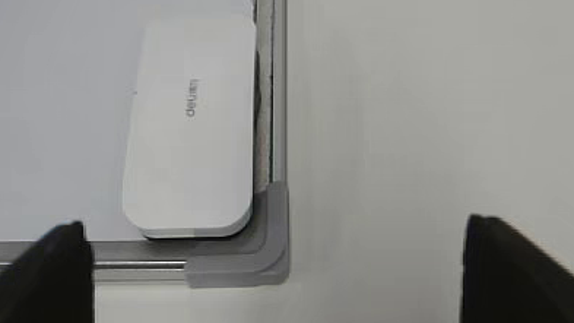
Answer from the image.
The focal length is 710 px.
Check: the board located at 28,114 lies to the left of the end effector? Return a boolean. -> True
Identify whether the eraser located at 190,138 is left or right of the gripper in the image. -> left
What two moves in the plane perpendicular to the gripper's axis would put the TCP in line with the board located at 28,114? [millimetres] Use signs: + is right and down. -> -127, 85
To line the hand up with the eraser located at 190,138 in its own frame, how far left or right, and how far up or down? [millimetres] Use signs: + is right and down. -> -37, 81
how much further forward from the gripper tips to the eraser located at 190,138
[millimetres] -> 217
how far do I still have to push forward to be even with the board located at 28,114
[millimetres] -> 256
